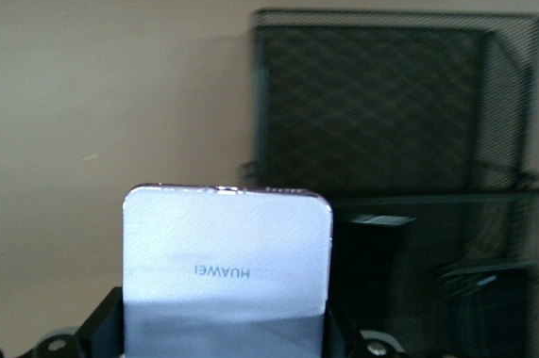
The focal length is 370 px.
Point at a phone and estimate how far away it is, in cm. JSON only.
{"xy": [227, 262], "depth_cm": 13.5}
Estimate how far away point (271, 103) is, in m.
0.371
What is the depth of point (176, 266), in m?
0.136
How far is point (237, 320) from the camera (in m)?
0.135
